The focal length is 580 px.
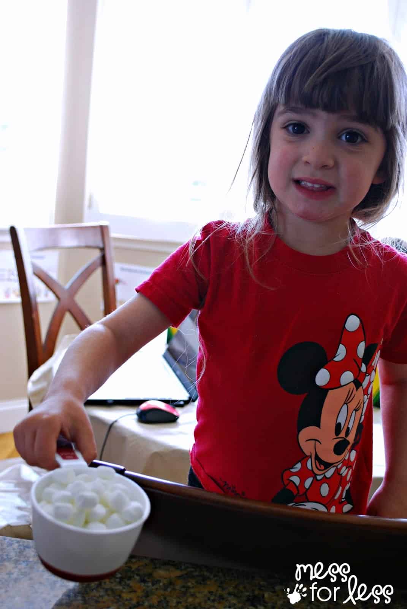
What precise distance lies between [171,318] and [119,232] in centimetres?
207

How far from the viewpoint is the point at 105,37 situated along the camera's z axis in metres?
2.58

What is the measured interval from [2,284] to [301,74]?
6.83 feet

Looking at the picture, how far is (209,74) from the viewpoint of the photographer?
2689 mm

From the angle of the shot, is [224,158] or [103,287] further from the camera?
[224,158]

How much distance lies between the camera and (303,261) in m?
0.82

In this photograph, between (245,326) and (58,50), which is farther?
(58,50)

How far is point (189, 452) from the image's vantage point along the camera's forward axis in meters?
1.02

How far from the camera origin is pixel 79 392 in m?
0.61

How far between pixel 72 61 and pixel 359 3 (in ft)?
4.27

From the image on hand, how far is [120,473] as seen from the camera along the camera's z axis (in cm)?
48

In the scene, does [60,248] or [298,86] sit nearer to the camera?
[298,86]

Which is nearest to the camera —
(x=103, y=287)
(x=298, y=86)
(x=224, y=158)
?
(x=298, y=86)

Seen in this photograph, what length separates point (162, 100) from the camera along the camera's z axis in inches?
106

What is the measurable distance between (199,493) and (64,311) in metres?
1.76

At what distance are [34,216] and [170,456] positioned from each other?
69.9 inches

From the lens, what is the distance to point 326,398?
797mm

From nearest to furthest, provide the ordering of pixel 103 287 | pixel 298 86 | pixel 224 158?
pixel 298 86, pixel 103 287, pixel 224 158

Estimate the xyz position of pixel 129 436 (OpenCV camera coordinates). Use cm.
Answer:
(-16, 28, 123)

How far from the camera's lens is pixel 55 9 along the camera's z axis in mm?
2502

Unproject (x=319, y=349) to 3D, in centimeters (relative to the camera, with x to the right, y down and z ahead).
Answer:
(16, 6, 80)

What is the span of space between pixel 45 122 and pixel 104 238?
74 centimetres

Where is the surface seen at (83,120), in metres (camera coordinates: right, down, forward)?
(-0.54, -0.83, 2.64)
